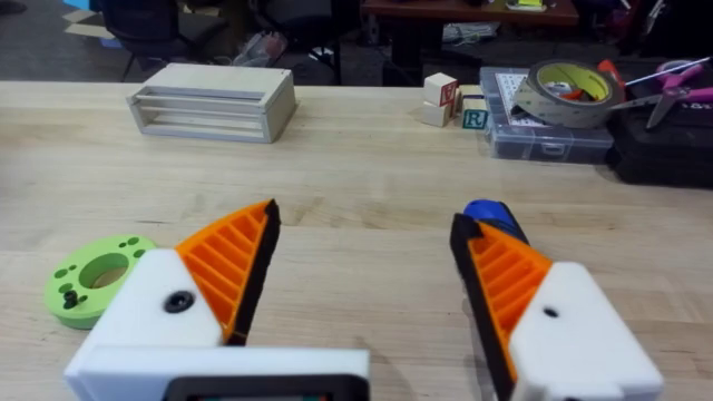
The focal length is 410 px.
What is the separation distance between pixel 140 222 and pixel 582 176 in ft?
1.561

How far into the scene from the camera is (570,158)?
474mm

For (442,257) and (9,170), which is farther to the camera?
(9,170)

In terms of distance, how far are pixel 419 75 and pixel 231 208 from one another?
1.263 metres

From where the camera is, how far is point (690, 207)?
41.7 centimetres

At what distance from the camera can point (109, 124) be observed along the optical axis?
22.11 inches

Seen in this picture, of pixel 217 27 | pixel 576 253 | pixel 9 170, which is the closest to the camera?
pixel 576 253

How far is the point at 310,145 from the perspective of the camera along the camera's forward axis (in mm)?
516

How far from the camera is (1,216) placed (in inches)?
16.54

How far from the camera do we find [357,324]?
0.321 m

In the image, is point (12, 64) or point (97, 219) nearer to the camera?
point (97, 219)

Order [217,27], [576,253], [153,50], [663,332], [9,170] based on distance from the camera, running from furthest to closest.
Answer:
[217,27], [153,50], [9,170], [576,253], [663,332]

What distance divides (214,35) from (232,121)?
194.7 cm

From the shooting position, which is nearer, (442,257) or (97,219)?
(442,257)

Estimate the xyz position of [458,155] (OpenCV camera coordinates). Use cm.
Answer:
(11.7, -4.8, 49.4)

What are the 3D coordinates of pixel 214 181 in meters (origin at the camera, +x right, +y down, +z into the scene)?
(-0.167, -0.015, 0.462)

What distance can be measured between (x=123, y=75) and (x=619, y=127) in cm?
318.2

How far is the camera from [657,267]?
35.9 cm

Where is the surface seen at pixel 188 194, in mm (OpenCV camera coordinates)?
(-189, 0, 445)

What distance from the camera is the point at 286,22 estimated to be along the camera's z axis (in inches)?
89.24

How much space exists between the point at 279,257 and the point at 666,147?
400mm

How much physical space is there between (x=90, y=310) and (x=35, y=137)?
358 millimetres

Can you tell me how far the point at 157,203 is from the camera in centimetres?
43.4
